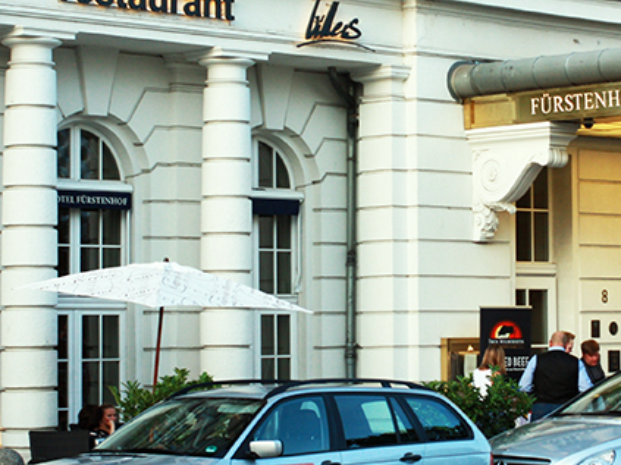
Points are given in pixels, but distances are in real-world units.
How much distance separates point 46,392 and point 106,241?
8.68 ft

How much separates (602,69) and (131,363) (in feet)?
21.9

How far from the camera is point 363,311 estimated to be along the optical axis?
2413 cm

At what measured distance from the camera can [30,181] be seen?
2091 cm

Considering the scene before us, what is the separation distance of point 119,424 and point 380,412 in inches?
203

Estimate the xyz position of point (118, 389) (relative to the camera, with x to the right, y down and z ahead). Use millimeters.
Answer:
(-2254, 1845, 22650)

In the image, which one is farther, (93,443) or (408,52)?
(408,52)

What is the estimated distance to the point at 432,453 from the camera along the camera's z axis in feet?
50.5

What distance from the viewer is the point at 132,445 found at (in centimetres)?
1515

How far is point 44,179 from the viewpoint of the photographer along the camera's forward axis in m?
21.0

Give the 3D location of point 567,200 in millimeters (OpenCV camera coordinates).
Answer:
(3567, -443, 26130)

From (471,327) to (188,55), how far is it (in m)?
5.04

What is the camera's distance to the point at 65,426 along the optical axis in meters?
22.4

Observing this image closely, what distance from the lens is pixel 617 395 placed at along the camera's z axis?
17.6m

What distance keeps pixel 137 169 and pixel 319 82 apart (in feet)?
9.23

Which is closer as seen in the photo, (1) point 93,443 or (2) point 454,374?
(1) point 93,443

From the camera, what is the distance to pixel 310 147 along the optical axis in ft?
79.5

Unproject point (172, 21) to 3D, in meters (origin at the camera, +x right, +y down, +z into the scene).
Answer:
(-1.59, -2.44, 21.88)

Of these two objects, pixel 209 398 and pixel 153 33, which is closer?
pixel 209 398

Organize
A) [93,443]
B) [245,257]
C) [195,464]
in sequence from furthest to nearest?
1. [245,257]
2. [93,443]
3. [195,464]

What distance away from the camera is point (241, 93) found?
22655mm

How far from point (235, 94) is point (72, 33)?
235 cm

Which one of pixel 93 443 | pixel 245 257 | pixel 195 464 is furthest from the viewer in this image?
pixel 245 257
